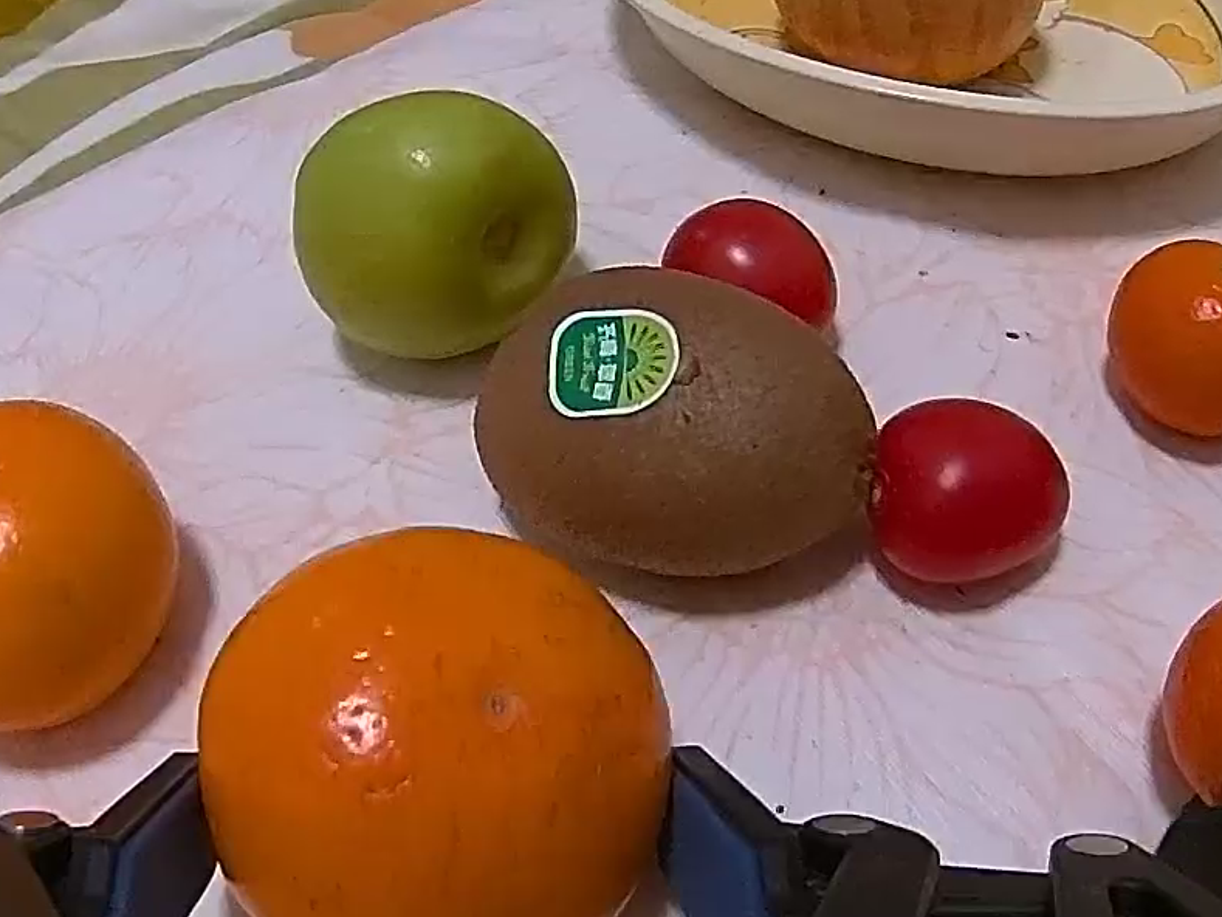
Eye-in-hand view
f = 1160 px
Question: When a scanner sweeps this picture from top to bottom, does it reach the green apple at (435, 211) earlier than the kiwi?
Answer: Yes

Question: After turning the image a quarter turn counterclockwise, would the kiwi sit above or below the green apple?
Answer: Above

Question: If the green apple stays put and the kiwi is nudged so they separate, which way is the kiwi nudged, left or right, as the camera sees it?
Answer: Right

